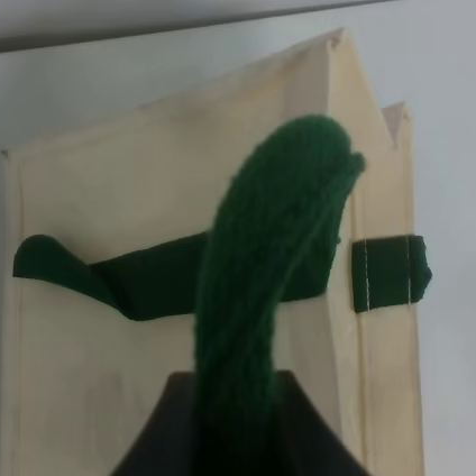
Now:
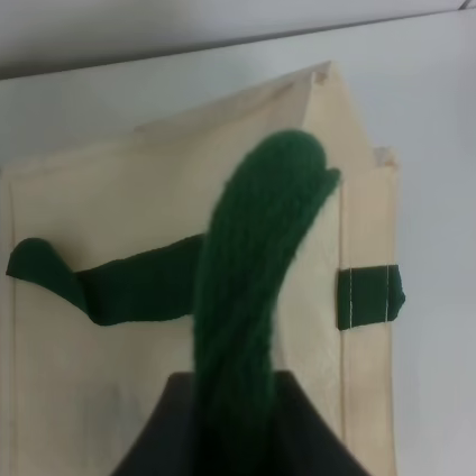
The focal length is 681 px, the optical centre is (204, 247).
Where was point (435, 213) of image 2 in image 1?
[452, 197]
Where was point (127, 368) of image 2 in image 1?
[132, 357]
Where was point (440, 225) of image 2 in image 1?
[458, 209]
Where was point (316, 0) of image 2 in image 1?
out of view
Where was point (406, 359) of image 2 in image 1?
[420, 349]
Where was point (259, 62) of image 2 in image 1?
[272, 36]
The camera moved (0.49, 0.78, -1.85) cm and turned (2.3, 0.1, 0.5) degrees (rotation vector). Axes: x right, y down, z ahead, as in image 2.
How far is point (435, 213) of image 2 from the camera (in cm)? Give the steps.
In image 1: (452, 197)
Lens distortion: small
With the camera's turn undone = (452, 197) rotated by (-2.3, -0.1, -0.5) degrees = (450, 222)
Parallax in x = 450 − 435 = 15 px
Pixels from centre = 450 − 204 = 246 px
Depth = (focal length × move right − pixels from centre × move ahead) / parallax = (681 × 0.49 − 246 × (-1.85)) / 15 = (333.69 − (-455.1)) / 15 = 788.79 / 15 = 52.6 cm
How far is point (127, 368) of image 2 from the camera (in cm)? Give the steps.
In image 1: (132, 357)
Lens distortion: small
With the camera's turn undone = (132, 357) rotated by (-2.3, -0.1, -0.5) degrees = (131, 386)
Parallax in y = 386 − 368 = 18 px
Pixels from centre = 386 − 247 = 139 px
Depth = (focal length × move down − pixels from centre × move ahead) / parallax = (681 × 0.78 − 139 × (-1.85)) / 18 = (531.18 − (-257.15)) / 18 = 788.33 / 18 = 43.8 cm
